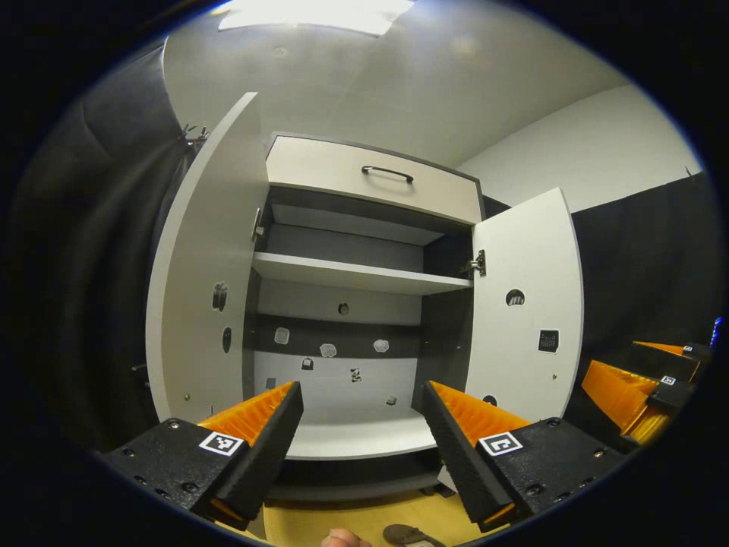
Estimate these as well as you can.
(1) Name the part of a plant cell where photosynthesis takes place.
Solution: The chloroplast
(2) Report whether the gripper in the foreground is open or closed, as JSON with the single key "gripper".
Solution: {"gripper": "open"}
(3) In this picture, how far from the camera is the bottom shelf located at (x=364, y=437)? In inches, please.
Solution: 19 inches
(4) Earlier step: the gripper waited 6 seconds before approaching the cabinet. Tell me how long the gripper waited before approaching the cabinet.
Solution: 6 seconds
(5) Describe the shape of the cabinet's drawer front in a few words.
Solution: A wide, flat rectangle
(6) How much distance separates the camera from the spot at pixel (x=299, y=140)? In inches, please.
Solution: 18 inches
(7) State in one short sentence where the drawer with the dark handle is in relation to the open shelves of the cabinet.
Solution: The drawer is above the open shelves.
